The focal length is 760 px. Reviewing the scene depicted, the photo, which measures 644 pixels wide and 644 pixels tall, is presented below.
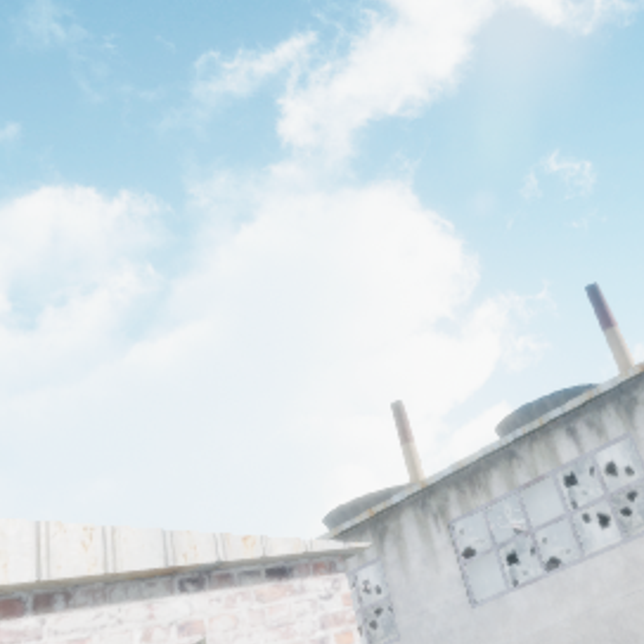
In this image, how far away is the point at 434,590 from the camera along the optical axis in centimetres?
1962

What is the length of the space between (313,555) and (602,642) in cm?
1073

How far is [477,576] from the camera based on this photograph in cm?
3424

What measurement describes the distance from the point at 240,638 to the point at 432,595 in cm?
1316

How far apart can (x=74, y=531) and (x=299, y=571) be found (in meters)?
2.51

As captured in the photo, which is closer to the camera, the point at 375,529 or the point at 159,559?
the point at 159,559

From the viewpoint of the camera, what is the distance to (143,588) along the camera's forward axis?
7.27 m

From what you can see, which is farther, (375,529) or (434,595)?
(375,529)

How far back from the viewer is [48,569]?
21.6 ft

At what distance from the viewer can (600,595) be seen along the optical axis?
16285 millimetres

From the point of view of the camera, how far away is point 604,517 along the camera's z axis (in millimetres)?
32869

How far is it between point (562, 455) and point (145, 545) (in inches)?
495

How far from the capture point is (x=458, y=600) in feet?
62.5

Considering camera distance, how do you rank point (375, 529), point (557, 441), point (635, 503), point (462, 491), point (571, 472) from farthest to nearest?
point (635, 503), point (571, 472), point (375, 529), point (462, 491), point (557, 441)

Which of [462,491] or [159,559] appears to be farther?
[462,491]

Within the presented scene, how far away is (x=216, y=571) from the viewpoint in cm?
780

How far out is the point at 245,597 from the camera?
309 inches

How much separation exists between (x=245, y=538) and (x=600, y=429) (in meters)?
11.4

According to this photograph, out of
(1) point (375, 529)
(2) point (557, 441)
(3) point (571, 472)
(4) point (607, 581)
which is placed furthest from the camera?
(3) point (571, 472)

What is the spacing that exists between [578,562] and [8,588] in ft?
44.6

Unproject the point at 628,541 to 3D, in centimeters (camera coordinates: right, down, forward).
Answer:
(675, 482, 1602)

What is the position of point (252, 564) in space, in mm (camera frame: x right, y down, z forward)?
(-566, 2375, 8057)

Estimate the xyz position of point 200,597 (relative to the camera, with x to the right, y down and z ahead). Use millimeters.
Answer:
(-982, 2487, 7567)
